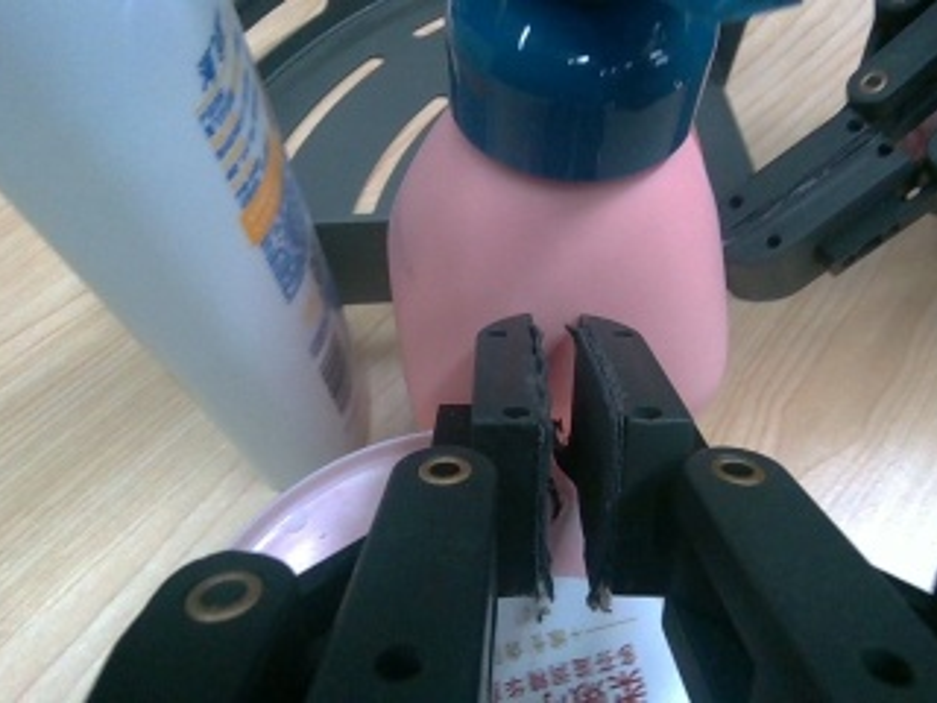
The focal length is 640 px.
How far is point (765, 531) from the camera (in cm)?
6.2
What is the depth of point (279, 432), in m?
0.146
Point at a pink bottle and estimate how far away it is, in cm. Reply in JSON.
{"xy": [557, 221], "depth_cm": 10.4}
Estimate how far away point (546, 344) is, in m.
0.118
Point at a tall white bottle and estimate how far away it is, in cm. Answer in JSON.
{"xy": [95, 98], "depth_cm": 7.3}
